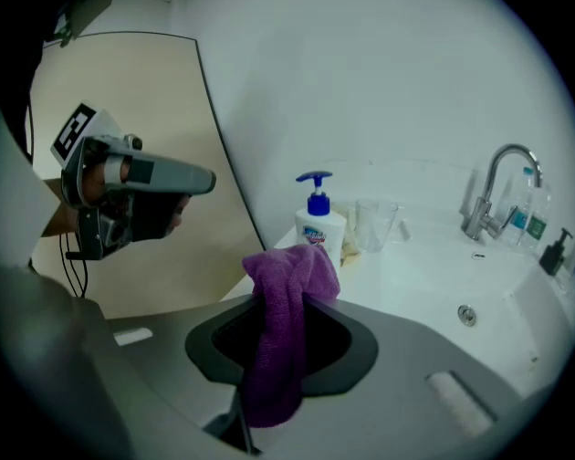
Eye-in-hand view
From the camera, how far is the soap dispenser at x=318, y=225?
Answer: approximately 17.5 cm
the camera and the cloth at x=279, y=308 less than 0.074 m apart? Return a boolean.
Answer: false
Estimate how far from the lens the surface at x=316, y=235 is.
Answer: approximately 18.1 cm
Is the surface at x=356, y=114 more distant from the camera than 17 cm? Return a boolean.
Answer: true
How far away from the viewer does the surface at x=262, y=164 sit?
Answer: approximately 49.9 cm
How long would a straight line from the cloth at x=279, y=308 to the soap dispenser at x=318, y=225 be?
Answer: approximately 11.2 cm
